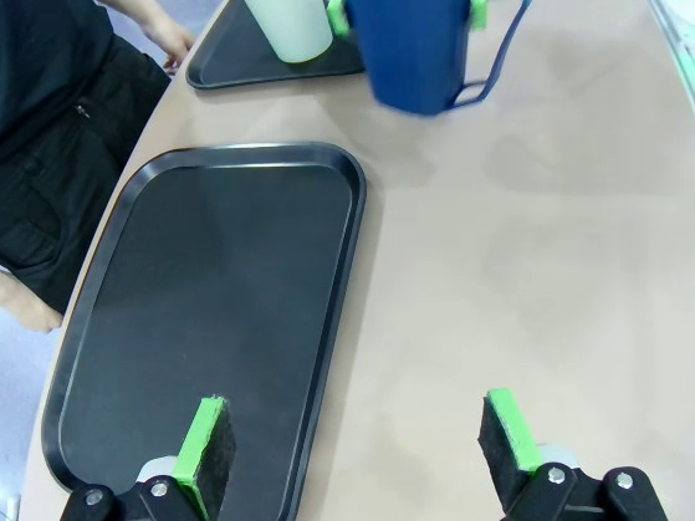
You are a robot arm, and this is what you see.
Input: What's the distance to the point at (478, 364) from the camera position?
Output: 28.7 centimetres
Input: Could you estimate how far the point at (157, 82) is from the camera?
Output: 56.6 centimetres
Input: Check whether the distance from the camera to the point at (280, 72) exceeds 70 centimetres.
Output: Nope
